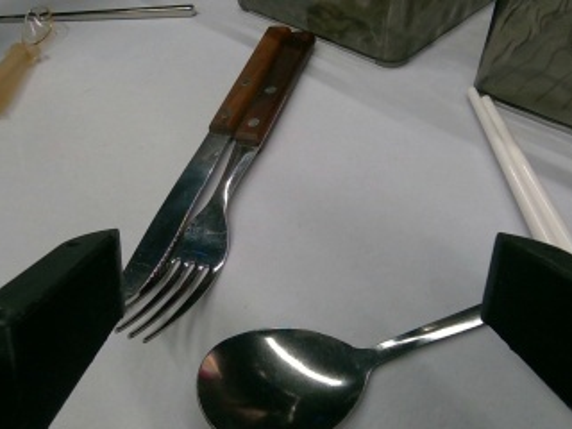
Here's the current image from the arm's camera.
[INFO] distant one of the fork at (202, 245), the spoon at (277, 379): the fork
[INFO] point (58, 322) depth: 65 millimeters
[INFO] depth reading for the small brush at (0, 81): 250 millimeters
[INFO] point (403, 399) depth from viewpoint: 115 millimeters
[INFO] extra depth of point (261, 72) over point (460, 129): 33 millimeters
